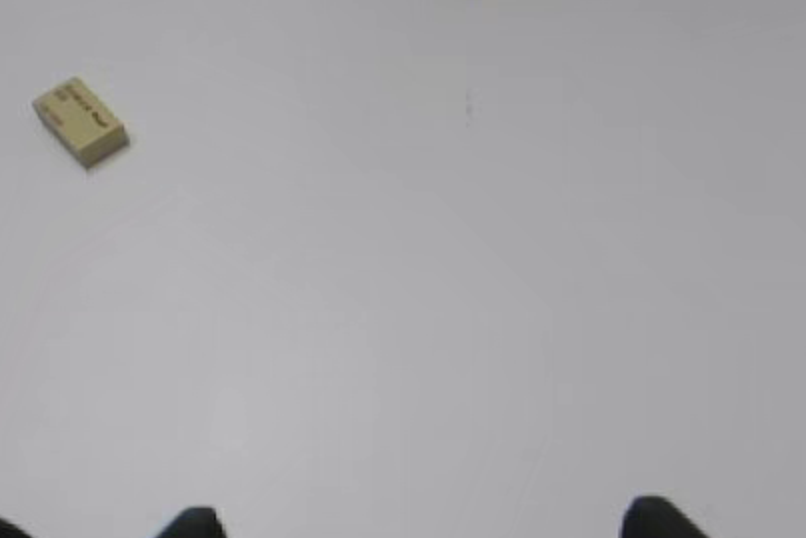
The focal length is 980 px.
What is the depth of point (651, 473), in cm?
33.6
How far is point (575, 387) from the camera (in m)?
0.349
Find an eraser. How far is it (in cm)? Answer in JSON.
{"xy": [77, 117], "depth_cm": 37.9}
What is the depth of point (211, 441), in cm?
33.6
